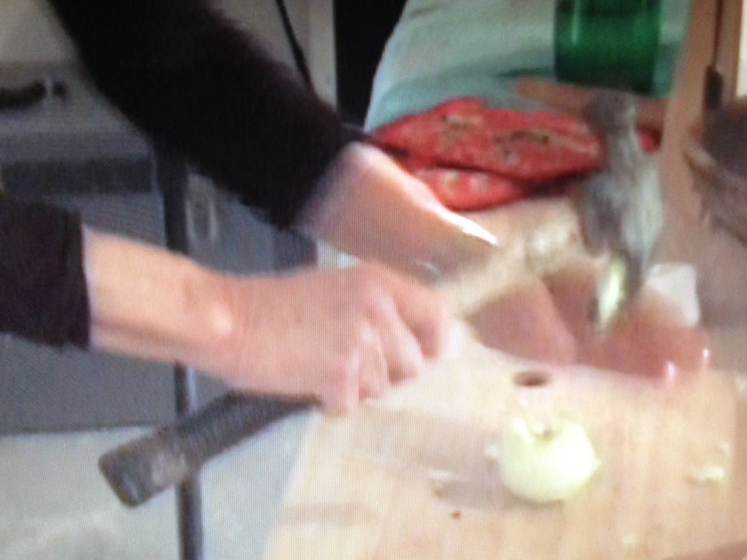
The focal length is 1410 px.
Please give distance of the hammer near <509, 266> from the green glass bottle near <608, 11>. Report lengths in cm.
Straight line: 17.6 cm.
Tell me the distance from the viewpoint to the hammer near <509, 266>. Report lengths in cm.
Its depth is about 91.9 cm.
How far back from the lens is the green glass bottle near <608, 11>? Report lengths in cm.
Roughly 90.1 cm from the viewpoint.
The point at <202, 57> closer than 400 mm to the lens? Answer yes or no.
no
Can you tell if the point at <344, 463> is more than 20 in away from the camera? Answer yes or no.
yes
